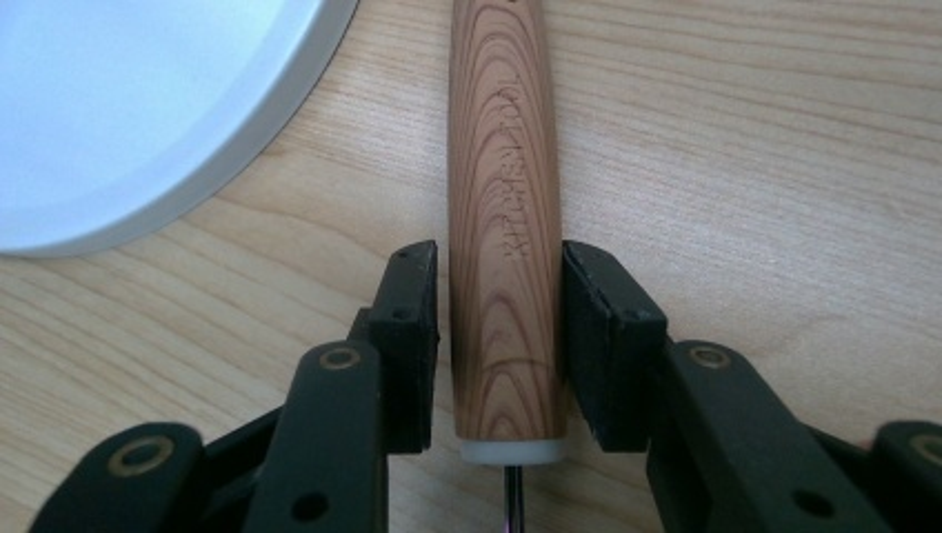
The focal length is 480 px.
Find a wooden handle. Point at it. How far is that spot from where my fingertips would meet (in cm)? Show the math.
Where the fingertips would meet: pixel (508, 294), depth: about 11.2 cm
Wooden handle: pixel (505, 238), depth: about 8.7 cm
Forward = object depth - fingertip depth = 8.7 - 11.2 = -2.5 cm
Right of the fingertips: about -0.2 cm
Down from the fingertips: about -1.1 cm
Total distance = sqrt(forward^2 + right^2 + down^2) = sqrt((-2.5)^2 + (-0.2)^2 + (-1.1)^2) = 2.7 cm
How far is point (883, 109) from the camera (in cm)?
10.2
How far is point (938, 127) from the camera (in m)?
0.100
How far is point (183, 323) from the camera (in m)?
0.132
